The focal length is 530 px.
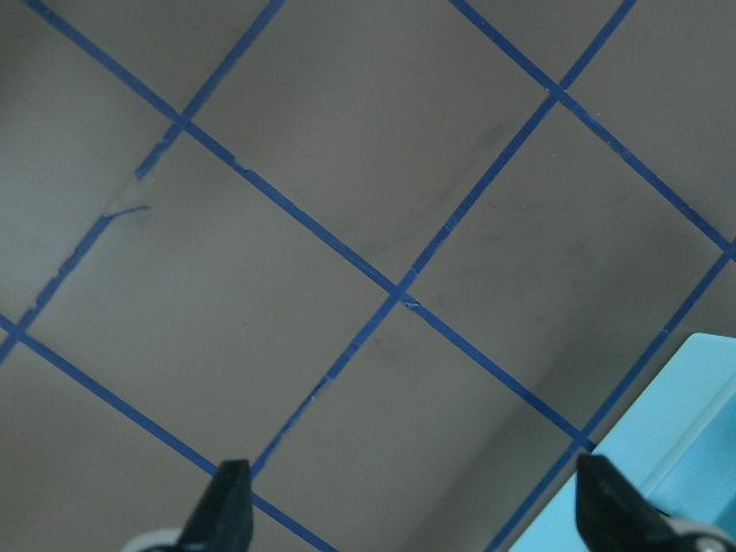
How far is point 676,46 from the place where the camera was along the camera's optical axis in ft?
1.647

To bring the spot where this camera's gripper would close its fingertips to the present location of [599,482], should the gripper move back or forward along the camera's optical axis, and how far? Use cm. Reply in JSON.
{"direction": "back", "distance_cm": 2.9}

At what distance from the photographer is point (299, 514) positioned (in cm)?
51.7

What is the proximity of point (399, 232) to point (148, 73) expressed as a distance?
0.262m

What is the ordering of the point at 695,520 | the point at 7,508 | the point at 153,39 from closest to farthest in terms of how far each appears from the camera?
the point at 153,39, the point at 7,508, the point at 695,520

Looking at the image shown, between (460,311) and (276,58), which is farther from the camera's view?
(460,311)

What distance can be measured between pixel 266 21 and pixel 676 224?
1.419 ft

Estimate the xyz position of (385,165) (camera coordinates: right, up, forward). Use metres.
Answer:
(0.010, 0.099, 0.491)

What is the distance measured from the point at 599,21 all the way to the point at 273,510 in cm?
55.7

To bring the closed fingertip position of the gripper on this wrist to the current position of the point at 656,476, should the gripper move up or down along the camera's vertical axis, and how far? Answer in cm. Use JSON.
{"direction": "down", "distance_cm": 11.1}

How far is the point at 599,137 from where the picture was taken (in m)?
0.505

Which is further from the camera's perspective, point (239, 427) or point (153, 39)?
point (239, 427)

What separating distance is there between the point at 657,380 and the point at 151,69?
1.825 feet

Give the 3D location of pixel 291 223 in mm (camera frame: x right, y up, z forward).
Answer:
(-77, 45, 489)

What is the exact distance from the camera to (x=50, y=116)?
0.461 metres

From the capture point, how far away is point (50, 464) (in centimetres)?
49.1

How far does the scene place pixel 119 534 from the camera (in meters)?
0.503

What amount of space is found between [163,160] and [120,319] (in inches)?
5.88

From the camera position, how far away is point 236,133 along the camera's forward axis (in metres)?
0.476

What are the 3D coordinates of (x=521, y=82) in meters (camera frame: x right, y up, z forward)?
(0.136, 0.177, 0.493)

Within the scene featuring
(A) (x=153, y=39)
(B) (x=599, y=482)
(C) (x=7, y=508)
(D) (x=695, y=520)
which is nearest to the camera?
(B) (x=599, y=482)

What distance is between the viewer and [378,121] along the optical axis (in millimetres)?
486

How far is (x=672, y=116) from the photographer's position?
509mm

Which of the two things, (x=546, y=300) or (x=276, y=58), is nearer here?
(x=276, y=58)

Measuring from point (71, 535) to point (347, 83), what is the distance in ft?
1.625

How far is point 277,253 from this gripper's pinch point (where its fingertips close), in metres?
0.354

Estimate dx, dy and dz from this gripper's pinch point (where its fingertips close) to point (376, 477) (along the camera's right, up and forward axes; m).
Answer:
(-0.009, -0.141, 0.361)
